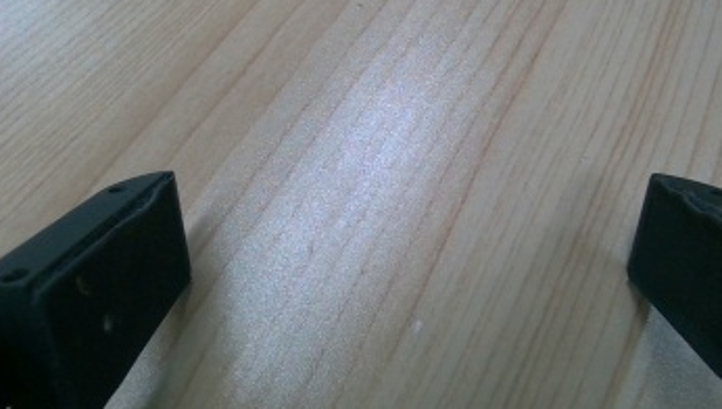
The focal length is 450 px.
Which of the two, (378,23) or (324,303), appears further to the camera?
(378,23)

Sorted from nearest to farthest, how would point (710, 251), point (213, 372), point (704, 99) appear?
point (710, 251), point (213, 372), point (704, 99)

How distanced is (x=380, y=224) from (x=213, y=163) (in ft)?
0.14

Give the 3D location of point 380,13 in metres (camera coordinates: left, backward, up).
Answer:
(-0.005, -0.121, 0.052)

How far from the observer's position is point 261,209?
0.332 feet

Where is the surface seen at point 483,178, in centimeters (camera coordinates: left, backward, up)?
(-2.8, -10.3, 0.6)

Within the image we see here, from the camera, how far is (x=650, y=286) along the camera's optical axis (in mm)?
83

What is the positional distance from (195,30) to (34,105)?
43 millimetres

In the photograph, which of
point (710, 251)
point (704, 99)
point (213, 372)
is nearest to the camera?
point (710, 251)

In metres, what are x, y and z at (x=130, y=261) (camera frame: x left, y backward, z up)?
(0.035, -0.070, -0.009)

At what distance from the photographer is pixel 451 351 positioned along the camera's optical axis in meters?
0.09

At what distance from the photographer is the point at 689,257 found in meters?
0.07

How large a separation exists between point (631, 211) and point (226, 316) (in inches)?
3.59

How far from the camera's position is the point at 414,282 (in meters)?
0.10

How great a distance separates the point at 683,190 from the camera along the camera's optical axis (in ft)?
0.24

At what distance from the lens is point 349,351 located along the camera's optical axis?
0.09 m

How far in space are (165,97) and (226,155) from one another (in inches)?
0.92

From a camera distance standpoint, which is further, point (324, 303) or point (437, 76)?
point (437, 76)

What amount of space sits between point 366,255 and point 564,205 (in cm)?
4.6

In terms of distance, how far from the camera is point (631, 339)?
0.09 m

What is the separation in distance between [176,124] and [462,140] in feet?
0.23

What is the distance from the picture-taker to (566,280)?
9.4 cm

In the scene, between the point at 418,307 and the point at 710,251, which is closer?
the point at 710,251
